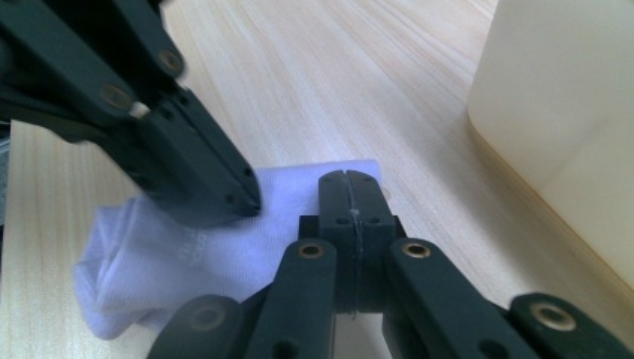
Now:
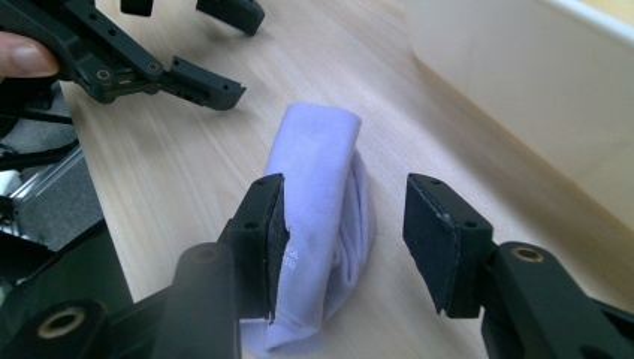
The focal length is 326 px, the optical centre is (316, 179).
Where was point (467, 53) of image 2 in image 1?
[575, 138]
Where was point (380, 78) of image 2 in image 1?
[423, 141]
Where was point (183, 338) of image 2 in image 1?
on the gripper
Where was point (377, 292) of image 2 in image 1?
out of view
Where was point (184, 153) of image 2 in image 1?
hidden
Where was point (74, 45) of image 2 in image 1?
moved
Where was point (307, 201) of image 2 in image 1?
hidden
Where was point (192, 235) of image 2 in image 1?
hidden
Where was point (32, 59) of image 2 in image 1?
moved
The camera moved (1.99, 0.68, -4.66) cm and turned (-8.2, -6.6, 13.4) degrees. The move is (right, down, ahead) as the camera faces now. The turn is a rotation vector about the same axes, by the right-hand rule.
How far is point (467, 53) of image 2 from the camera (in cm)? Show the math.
In image 1: (575, 138)
Lens distortion: small
Corrected for the turn = (575, 138) rotated by (8.2, 6.6, -13.4) degrees = (631, 8)
Shift in x = 631 - 467 = 164 px
Pixels from centre = 631 - 316 = 315 px
Depth = (focal length * move right - pixels from centre * move ahead) / shift = (326 * 1.99 - 315 * (-4.66)) / 164 = (648.74 - (-1467.9)) / 164 = 2116.64 / 164 = 12.9 cm
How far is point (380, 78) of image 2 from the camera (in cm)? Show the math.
In image 1: (423, 141)
Lens distortion: small
Corrected for the turn = (423, 141) rotated by (8.2, 6.6, -13.4) degrees = (452, 59)
Shift in x = 452 - 380 = 72 px
Pixels from centre = 452 - 316 = 136 px
Depth = (focal length * move right - pixels from centre * move ahead) / shift = (326 * 1.99 - 136 * (-4.66)) / 72 = (648.74 - (-633.76)) / 72 = 1282.5 / 72 = 17.8 cm
